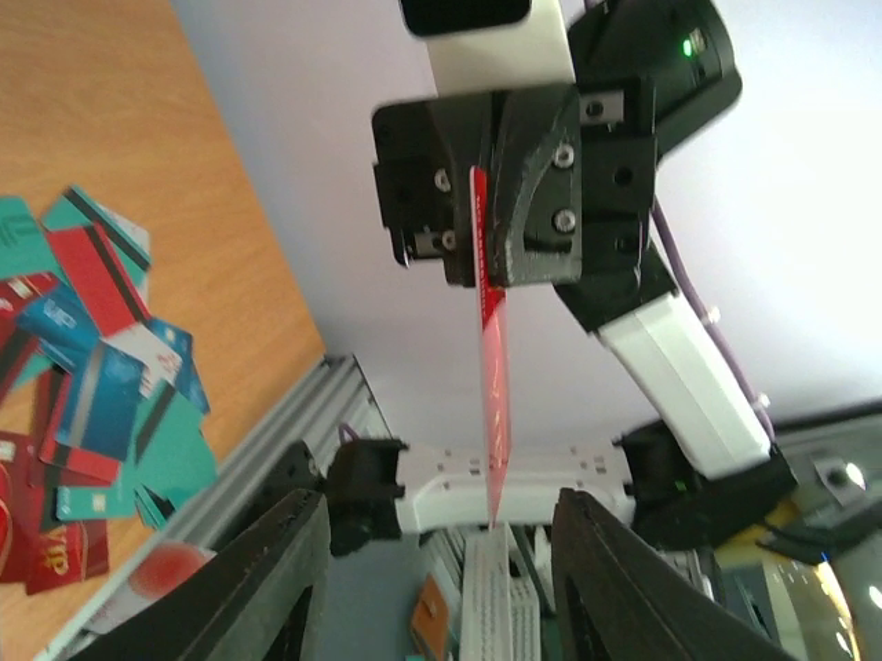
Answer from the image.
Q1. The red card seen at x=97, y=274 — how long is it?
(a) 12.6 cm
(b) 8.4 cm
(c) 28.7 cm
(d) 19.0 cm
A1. (b) 8.4 cm

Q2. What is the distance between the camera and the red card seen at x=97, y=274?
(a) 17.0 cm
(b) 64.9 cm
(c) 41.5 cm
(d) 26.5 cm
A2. (c) 41.5 cm

